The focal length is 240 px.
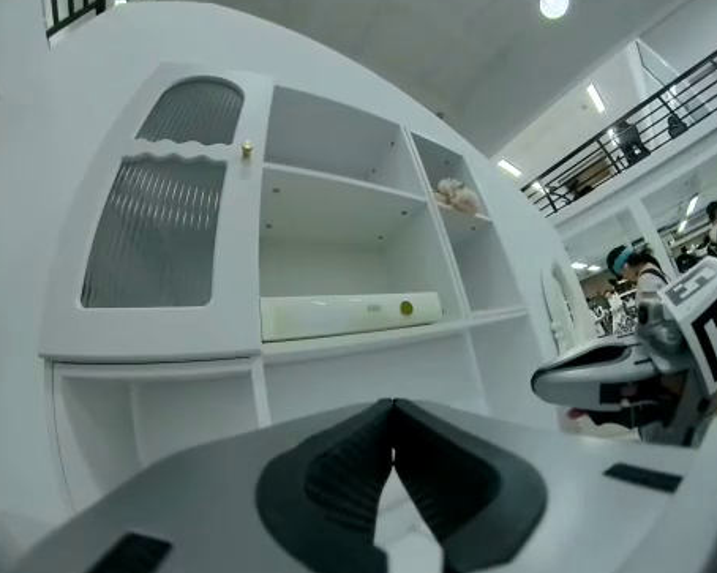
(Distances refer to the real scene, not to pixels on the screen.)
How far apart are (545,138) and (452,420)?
656.5cm

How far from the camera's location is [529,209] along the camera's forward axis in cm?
166.7

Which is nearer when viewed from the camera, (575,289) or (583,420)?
(583,420)

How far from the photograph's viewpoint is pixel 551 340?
104.3 cm

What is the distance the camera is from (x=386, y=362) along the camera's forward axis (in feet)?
1.957

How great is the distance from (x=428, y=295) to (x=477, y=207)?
34.5 centimetres

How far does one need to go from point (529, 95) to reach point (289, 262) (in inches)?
213.11

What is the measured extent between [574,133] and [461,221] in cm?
605.3

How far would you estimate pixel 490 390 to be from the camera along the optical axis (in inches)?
26.54

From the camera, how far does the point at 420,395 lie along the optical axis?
1.974ft

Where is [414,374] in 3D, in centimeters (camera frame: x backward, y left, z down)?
(-61.7, -14.9, 24.3)

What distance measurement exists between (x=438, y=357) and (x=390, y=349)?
0.553ft

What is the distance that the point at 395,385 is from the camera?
58.2 cm

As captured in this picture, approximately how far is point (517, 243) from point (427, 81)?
3929mm

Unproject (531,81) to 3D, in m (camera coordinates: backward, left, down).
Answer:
(-2.792, -3.013, -3.764)

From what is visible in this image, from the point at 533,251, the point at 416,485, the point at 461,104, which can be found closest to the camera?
the point at 416,485

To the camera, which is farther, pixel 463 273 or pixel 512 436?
pixel 463 273

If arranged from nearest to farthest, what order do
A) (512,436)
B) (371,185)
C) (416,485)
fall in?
(512,436)
(416,485)
(371,185)

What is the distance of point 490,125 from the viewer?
372.1 cm

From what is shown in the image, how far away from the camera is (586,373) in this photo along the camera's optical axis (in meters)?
0.129

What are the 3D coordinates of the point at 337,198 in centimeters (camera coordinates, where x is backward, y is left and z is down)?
(-48.6, 4.7, -18.6)

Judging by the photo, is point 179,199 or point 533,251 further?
point 533,251

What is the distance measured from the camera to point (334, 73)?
1.073 metres
